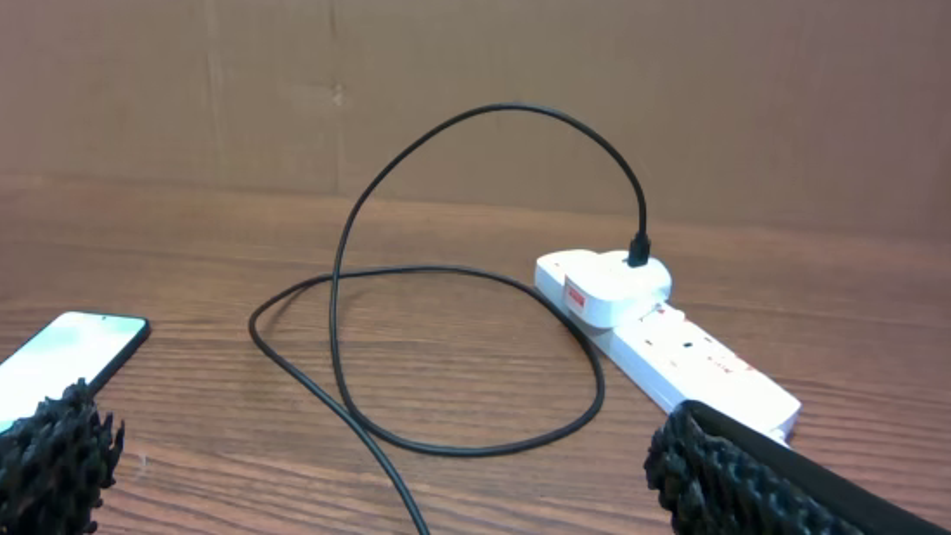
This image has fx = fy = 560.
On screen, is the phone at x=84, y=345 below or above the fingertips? In the photo, the phone at x=84, y=345 is above the fingertips.
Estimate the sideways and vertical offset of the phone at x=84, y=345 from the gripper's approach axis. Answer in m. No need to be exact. The sideways and vertical offset from the gripper's axis to the phone at x=84, y=345 is 0.22 m left and 0.17 m down.
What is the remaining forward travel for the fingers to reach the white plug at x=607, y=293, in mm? 251 mm in the pointing direction.
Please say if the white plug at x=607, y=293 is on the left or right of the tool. For the white plug at x=607, y=293, it's right.
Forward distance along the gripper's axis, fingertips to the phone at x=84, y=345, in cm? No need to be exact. 25 cm more.
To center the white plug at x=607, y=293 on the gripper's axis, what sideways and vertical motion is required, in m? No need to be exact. The gripper should go 0.14 m right and 0.13 m down.
